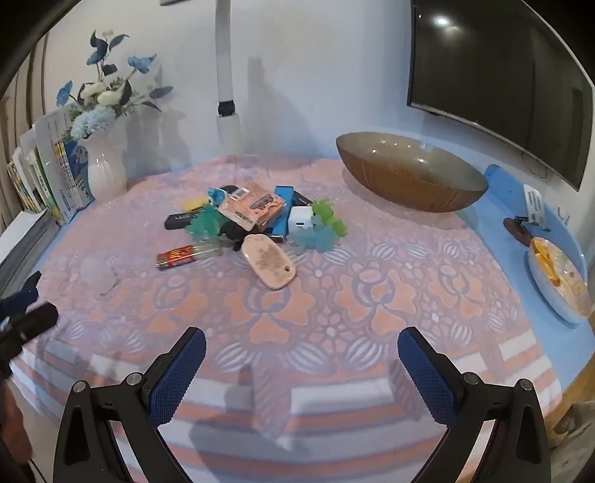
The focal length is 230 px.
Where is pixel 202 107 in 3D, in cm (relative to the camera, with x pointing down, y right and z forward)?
(-35.4, -22.2, 39.8)

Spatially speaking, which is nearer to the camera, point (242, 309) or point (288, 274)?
point (242, 309)

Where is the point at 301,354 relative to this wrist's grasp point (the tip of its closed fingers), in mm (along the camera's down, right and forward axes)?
(31, 0, 30)

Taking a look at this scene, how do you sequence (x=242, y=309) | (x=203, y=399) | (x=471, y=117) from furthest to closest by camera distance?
(x=471, y=117) → (x=242, y=309) → (x=203, y=399)

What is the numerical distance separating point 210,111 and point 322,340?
520 millimetres

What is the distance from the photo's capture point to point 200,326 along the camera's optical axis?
0.173m

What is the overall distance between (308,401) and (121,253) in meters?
0.291

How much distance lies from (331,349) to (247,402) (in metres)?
0.073

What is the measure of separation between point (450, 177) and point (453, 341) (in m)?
0.342

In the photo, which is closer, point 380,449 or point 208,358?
point 380,449

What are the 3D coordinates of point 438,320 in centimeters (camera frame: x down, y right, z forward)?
(5.3, 12.4, 17.4)

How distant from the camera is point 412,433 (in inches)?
4.26

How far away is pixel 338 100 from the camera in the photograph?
1.335 ft

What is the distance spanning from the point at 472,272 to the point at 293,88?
1.562ft

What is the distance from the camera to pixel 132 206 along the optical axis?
1.083 ft

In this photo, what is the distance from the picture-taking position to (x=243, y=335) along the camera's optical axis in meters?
0.170

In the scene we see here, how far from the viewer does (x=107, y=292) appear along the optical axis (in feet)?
0.628

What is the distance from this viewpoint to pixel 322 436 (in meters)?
0.114

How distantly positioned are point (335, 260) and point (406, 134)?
0.443 meters

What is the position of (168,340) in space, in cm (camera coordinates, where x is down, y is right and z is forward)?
(6.5, -11.0, 16.0)

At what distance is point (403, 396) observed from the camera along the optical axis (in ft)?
0.427

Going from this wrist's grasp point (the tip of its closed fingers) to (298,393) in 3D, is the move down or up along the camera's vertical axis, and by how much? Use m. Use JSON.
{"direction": "down", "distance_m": 0.052}

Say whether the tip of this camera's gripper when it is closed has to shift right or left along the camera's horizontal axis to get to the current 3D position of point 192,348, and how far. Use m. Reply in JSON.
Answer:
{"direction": "left", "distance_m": 0.048}

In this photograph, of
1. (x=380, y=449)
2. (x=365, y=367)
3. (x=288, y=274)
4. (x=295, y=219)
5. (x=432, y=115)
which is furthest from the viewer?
(x=432, y=115)

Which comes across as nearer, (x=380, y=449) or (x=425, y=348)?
(x=425, y=348)

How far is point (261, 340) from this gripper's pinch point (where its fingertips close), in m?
0.054

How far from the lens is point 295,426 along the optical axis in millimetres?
119
